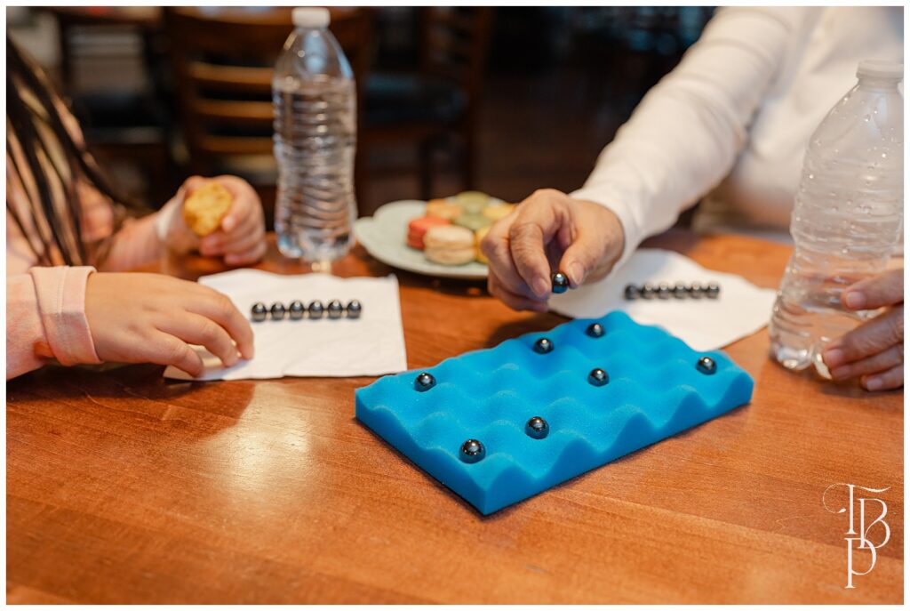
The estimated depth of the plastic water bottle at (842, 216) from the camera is 33.4 in.
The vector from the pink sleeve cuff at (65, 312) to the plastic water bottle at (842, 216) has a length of 19.6 in.
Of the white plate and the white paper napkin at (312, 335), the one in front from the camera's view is the white paper napkin.
